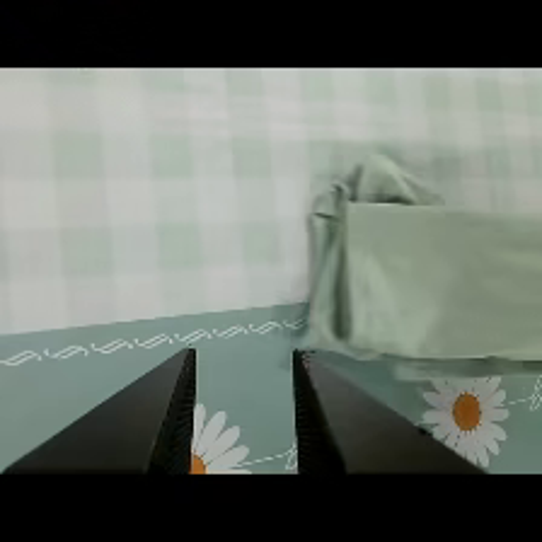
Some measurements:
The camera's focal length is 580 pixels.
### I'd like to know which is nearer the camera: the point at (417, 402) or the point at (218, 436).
point at (218, 436)

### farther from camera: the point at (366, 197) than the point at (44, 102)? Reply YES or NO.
YES

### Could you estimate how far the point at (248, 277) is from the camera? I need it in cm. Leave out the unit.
51.4

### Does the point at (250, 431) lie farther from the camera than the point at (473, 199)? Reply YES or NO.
NO

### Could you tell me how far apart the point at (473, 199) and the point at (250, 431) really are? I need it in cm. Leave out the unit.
35.6

